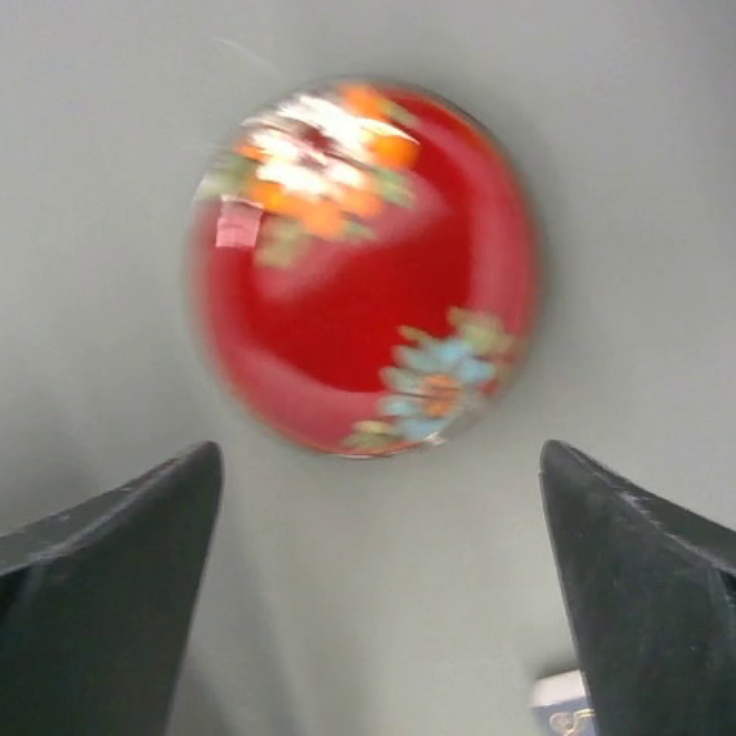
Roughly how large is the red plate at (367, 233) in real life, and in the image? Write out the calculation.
Actual size ≈ 16.5 cm
Opposite edges: (364, 83), (364, 456)
Size in the image = 456 − 83 = 373 px
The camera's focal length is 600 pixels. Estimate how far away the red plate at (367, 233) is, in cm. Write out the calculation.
Depth = focal length × actual size ÷ size in the image = 600 × 16.5 ÷ 373 = 26.5 cm
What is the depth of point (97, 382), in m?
0.333
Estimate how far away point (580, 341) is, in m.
0.251
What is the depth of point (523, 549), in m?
0.263
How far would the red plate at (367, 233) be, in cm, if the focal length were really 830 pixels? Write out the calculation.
Depth = focal length × actual size ÷ size in the image = 830 × 16.5 ÷ 373 = 36.7 cm
